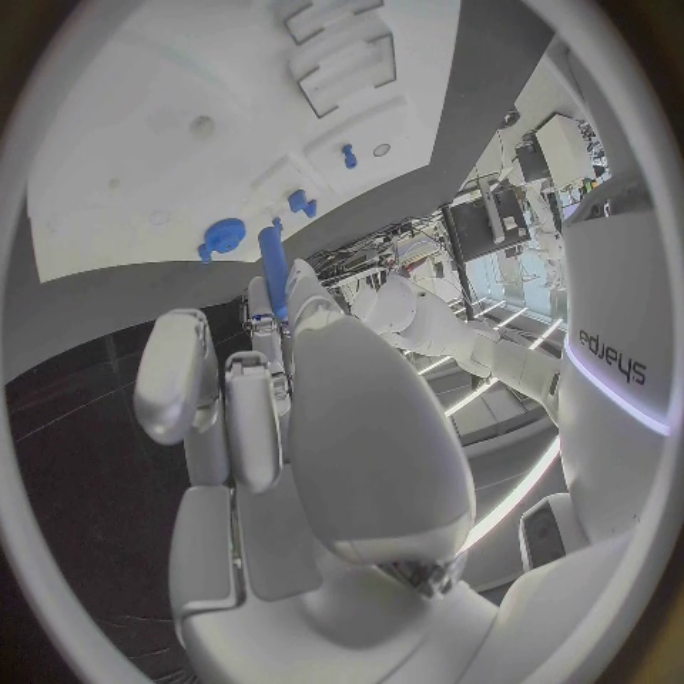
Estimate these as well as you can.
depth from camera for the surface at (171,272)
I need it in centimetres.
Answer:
26.6 centimetres
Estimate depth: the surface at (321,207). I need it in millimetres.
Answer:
297 millimetres
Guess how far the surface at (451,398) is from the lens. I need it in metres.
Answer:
3.403 metres
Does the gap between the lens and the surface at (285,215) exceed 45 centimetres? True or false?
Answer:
False
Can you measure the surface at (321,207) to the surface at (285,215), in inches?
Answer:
2.5 inches
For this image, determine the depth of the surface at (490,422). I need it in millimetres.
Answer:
2646 millimetres
